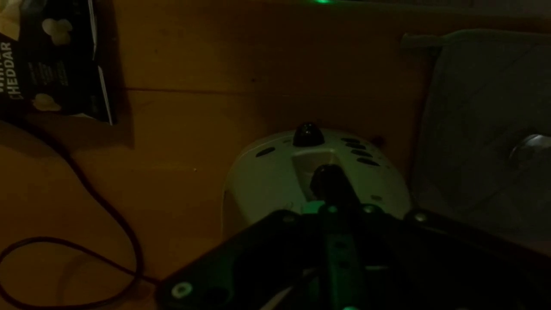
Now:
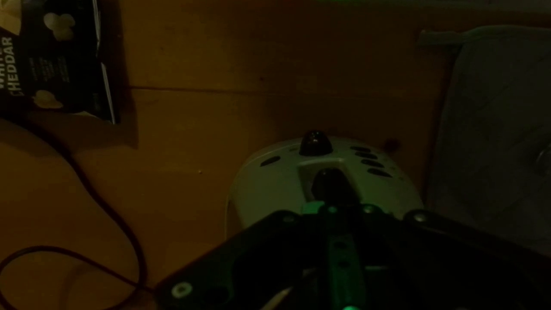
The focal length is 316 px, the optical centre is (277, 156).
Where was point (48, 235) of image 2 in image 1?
[47, 232]
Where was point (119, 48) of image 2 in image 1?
[115, 51]
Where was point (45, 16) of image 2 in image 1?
[44, 22]
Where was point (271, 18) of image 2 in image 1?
[262, 22]
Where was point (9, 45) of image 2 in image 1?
[8, 50]
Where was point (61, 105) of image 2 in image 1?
[59, 107]
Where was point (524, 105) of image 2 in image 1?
[499, 104]
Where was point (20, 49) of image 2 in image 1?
[17, 53]
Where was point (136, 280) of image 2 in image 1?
[134, 270]
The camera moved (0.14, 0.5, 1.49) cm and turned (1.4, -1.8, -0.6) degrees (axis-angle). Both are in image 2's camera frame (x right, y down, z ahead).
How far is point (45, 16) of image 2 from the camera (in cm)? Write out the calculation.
In image 1: (44, 22)
Lens distortion: small
Without the rotation = (44, 22) rotated by (-1.4, 1.8, 0.6) degrees = (62, 32)
Parallax in x = 62 − 45 = 17 px
Pixels from centre = 62 − 277 = -215 px
Depth = (focal length × move right − pixels from centre × move ahead) / parallax = (316 × 0.14 − (-215) × 1.49) / 17 = (44.24 − (-320.35)) / 17 = 364.59 / 17 = 21.4 cm
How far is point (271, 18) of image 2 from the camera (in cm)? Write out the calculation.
In image 1: (262, 22)
Lens distortion: small
Without the rotation = (262, 22) rotated by (-1.4, 1.8, 0.6) degrees = (273, 31)
Parallax in y = 31 − 18 = 13 px
Pixels from centre = 31 − 156 = -125 px
Depth = (focal length × move down − pixels from centre × move ahead) / parallax = (316 × 0.5 − (-125) × 1.49) / 13 = (158 − (-186.25)) / 13 = 344.25 / 13 = 26.5 cm
